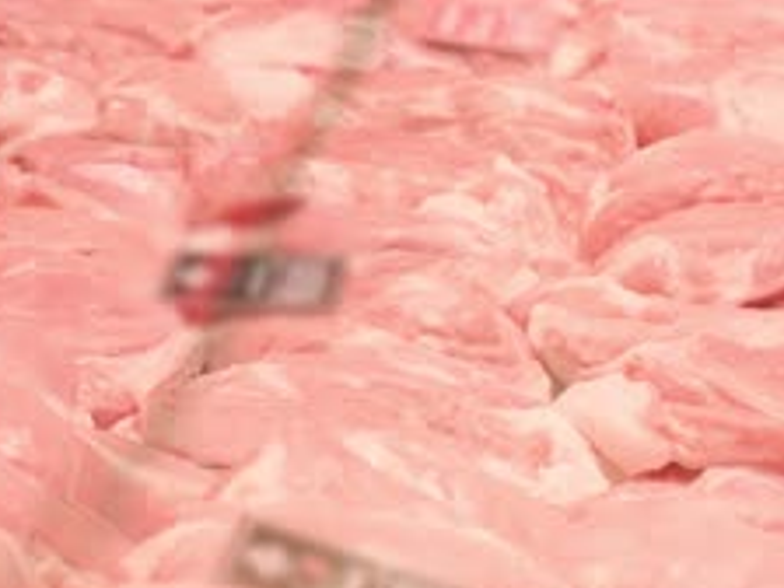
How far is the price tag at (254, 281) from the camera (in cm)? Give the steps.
Edge pixels: (162, 289), (344, 283)
Real span ~ 23.6 cm
Apparent span = sqrt((344 - 162)**2 + (289 - 283)**2) = 182 px
Focal length ~ 1740 px
Distance = focal length * real span / apparent span = 1740 * 23.6 / 182 = 225.6 cm
